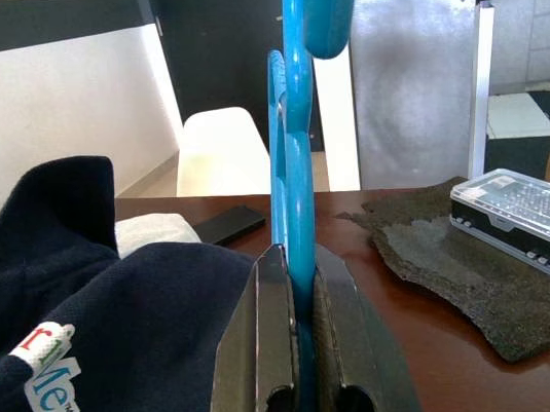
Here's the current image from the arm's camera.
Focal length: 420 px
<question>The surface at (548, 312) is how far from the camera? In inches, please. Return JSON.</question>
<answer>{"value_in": 14.2}</answer>
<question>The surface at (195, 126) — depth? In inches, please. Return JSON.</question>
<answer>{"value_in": 44.8}</answer>
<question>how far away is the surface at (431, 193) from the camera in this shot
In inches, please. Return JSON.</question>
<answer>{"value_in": 22.4}</answer>
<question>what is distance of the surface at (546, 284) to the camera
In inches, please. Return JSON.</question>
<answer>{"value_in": 15.1}</answer>
